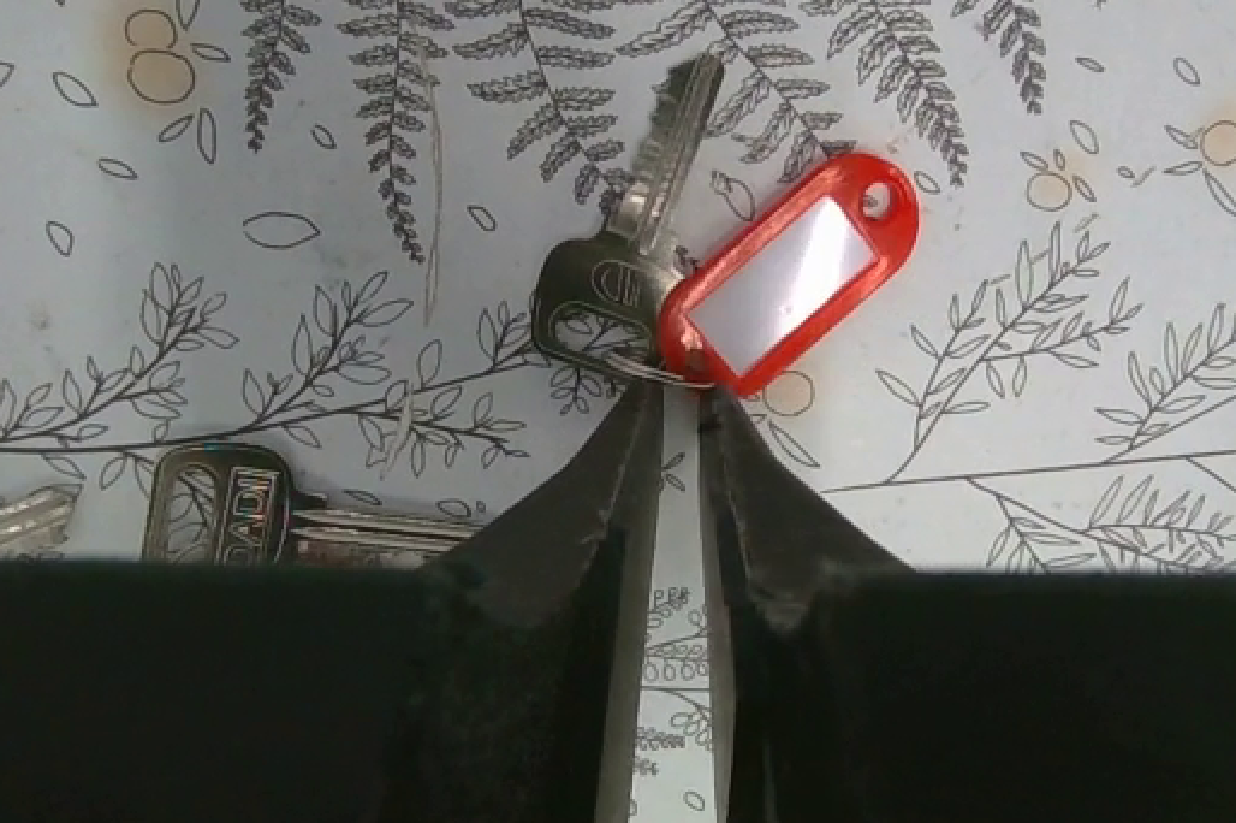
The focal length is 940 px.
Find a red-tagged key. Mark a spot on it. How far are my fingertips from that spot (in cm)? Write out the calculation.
Where the fingertips would meet: at (667, 409), depth ≈ 14.9 cm
Red-tagged key: at (794, 273), depth ≈ 14.9 cm
Ahead = object depth - fingertip depth = 14.9 - 14.9 = 0.0 cm
Right of the fingertips ≈ 2.0 cm
Down from the fingertips ≈ -2.2 cm
Total distance = √(ahead² + right² + down²) = √(0.0² + 2.0² + (-2.2)²) = 3.0 cm
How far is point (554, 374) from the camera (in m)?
0.15
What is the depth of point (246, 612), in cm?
3.4
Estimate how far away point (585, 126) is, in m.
0.14
